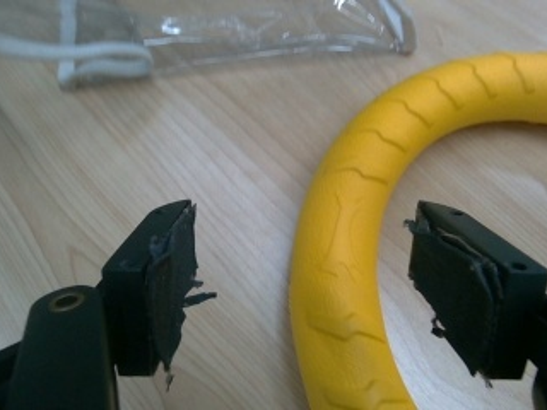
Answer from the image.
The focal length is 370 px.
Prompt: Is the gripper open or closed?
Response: It is open.

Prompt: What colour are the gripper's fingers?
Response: The gripper's fingers are black.

Prompt: Is the surface at (366,122) in front of the surface at (400,65), as seen from the camera? True or false?
Response: True

Prompt: How much distance separates the camera from the pouch @ (192,33)?
Response: The camera is 10.6 inches from the pouch @ (192,33).

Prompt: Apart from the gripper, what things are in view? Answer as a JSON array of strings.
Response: ["curved yellow tube-like object", "clear plastic pouch with a pale cord", "light wood-grain surface"]

Prompt: what depth is the surface at (146,303) at
Response: It's roughly 2.7 inches from the lens.

Prompt: From the camera, how far is the surface at (517,269)?
Response: Depth: 2.7 inches.

